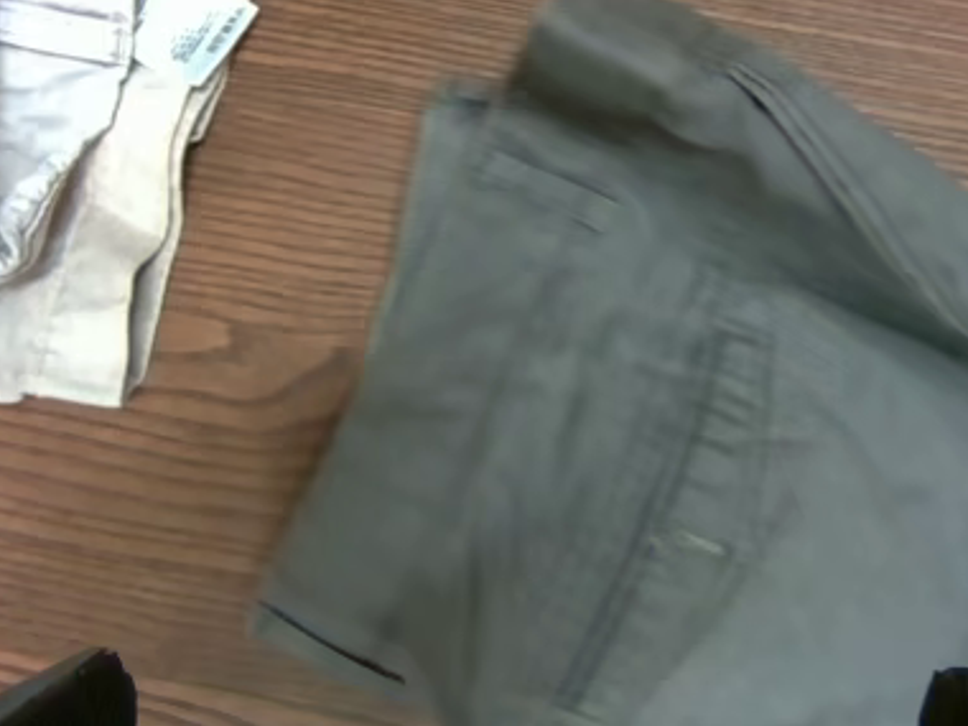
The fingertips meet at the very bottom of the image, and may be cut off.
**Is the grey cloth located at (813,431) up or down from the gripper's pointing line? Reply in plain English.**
In gripper coordinates, the vertical direction toward the grey cloth located at (813,431) is down.

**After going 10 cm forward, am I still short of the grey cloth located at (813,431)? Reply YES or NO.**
YES.

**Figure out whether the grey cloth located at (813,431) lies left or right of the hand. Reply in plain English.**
Relative to the gripper, the grey cloth located at (813,431) is on the right.

